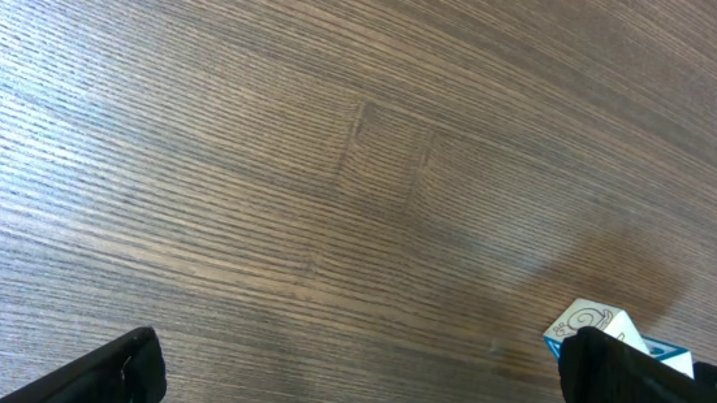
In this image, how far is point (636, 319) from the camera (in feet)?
0.78

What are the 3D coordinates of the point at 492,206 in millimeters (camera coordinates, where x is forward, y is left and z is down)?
(211, -68, 2)

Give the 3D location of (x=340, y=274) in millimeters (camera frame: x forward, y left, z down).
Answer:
(187, 8, 33)

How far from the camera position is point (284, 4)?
7.23 inches

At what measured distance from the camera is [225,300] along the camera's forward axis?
17.3 centimetres

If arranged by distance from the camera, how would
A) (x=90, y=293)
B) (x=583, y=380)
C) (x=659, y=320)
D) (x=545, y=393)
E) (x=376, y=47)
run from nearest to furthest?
(x=583, y=380) < (x=90, y=293) < (x=376, y=47) < (x=545, y=393) < (x=659, y=320)

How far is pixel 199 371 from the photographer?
0.556ft

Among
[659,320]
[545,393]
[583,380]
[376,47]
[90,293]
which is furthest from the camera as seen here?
[659,320]

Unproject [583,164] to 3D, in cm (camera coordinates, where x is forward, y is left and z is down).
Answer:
(23.0, -12.5, -2.1)

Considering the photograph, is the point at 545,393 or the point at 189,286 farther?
the point at 545,393

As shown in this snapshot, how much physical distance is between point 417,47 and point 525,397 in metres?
0.18

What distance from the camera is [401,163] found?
0.20 m

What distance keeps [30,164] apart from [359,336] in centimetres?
14.5

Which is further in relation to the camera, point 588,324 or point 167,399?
point 588,324

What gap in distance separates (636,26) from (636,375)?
0.25m

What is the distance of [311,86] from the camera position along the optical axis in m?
0.19

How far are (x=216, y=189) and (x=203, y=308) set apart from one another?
4.8cm

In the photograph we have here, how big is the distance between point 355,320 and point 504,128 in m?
0.12

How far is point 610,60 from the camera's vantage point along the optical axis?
238 millimetres

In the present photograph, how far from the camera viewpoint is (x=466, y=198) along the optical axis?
0.21 m

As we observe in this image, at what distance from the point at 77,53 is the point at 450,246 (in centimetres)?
17.5

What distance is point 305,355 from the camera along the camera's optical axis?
182mm
